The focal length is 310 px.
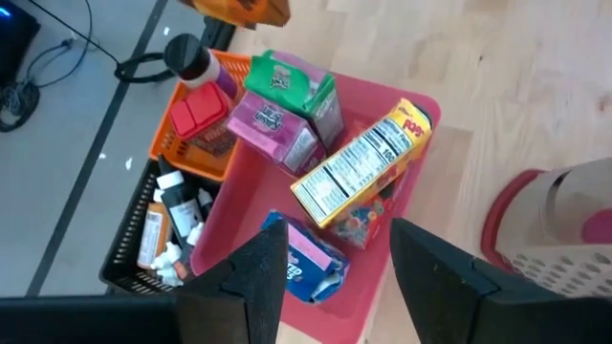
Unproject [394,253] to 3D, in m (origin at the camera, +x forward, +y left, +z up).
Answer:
(0.100, -0.028, -0.025)

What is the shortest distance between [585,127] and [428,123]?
0.696 feet

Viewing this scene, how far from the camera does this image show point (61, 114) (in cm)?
161.9

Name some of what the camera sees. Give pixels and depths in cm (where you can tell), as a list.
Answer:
- pink bin [406,191]: 29.1 cm
- blue carton [305,263]: 24.2 cm
- orange basket [223,161]
- green carton [286,81]: 27.6 cm
- black tray [143,238]: 36.9 cm
- yellow carton [361,174]: 24.4 cm

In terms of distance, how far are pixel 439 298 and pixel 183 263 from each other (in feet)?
1.087

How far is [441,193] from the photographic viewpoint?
13.55 inches

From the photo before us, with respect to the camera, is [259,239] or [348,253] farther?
[348,253]

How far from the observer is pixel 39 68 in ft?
5.706

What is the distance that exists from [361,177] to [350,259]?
0.140 meters

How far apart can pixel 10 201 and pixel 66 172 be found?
363mm

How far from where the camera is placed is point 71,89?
1643mm

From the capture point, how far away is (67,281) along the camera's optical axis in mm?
1380

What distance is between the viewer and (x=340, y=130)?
354mm

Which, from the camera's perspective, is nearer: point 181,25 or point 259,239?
point 259,239

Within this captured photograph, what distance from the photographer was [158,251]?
36.4 cm

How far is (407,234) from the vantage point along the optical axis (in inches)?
3.56

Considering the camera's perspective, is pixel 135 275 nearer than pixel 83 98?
Yes

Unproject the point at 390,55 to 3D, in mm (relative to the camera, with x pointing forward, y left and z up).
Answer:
(392, -104, 152)
